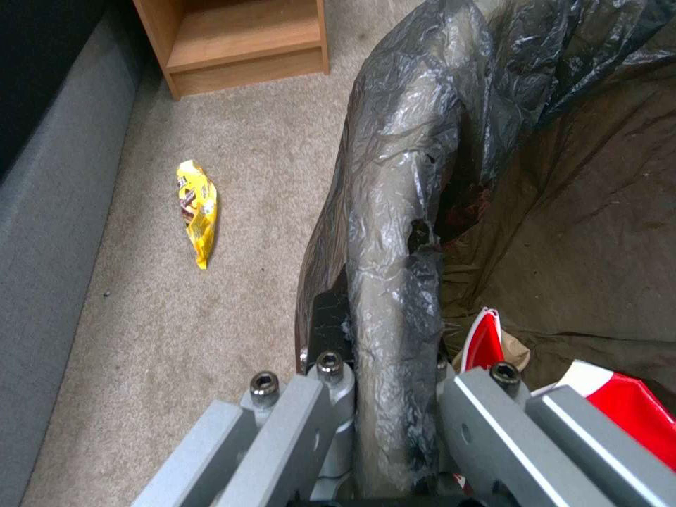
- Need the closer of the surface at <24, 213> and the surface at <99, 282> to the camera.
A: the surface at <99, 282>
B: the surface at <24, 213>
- B
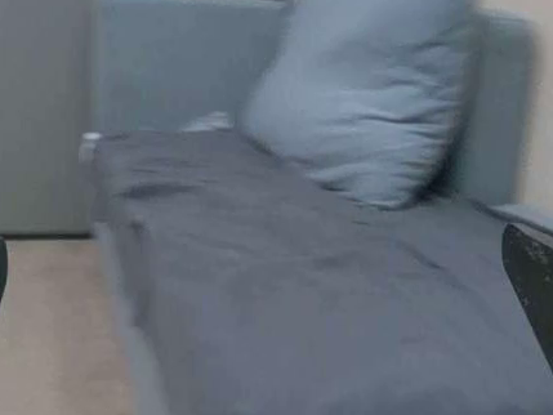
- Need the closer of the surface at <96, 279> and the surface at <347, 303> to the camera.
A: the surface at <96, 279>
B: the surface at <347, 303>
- B
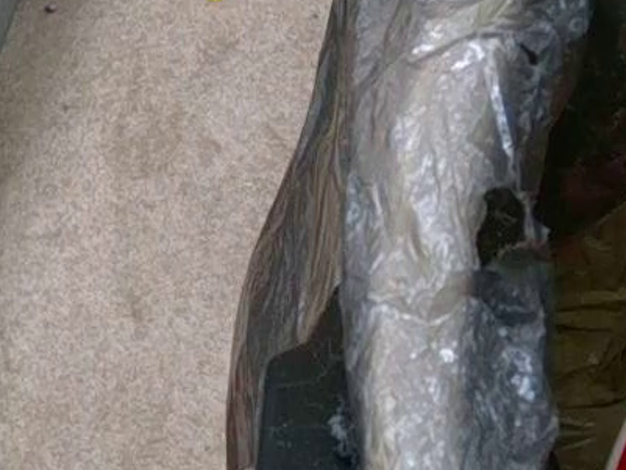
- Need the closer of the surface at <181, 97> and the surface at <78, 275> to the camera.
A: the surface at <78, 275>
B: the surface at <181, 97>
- A
